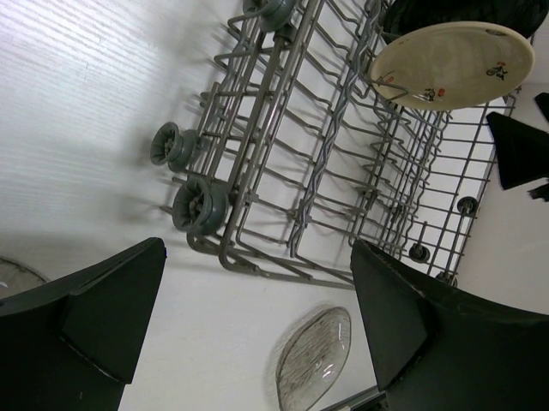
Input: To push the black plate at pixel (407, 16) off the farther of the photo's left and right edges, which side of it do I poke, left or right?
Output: right
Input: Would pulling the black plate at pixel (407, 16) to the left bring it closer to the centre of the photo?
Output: yes
